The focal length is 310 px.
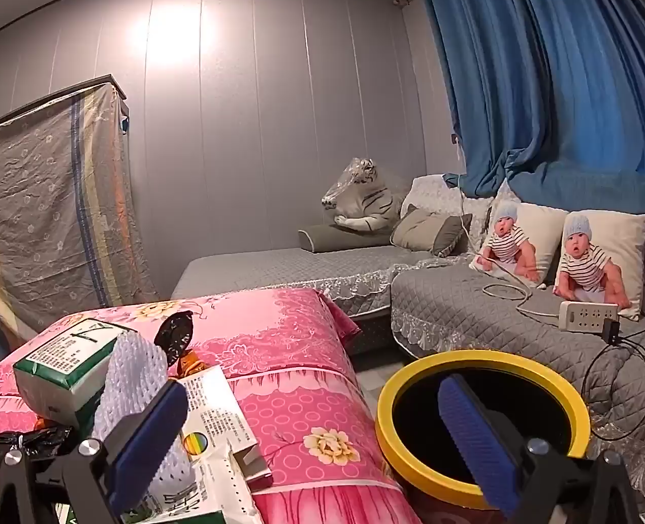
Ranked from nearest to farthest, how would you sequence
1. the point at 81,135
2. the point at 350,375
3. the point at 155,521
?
the point at 155,521 < the point at 350,375 < the point at 81,135

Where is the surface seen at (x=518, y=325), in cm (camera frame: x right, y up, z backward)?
(54.8, -16.1, -73.4)

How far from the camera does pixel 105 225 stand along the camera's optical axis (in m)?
1.315

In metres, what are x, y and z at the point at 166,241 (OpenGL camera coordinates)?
(-1.058, 0.156, -1.939)

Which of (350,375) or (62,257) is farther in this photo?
(62,257)

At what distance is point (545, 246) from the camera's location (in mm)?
1046

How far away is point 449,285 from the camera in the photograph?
3.628ft

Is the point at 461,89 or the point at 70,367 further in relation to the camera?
the point at 461,89

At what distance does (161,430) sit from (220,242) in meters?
2.108

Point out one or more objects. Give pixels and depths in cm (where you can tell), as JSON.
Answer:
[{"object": "power strip", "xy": [587, 315]}, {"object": "grey sofa", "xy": [490, 304], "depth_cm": 88.0}, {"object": "plush tiger", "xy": [363, 202], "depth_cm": 212.9}, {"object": "yellow-rimmed bin", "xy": [533, 405], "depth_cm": 33.8}, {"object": "foam netting", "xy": [135, 375], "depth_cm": 21.2}]

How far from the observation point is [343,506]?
6.75 inches

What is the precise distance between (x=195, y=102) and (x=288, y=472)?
2.248m

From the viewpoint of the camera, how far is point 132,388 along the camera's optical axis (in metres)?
0.199

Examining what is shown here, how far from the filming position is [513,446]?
6.0 cm

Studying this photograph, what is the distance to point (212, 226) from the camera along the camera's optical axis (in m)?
2.036

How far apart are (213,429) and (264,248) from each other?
2.007 m

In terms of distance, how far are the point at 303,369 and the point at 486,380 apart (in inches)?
10.98

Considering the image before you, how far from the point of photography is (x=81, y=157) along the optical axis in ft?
3.944
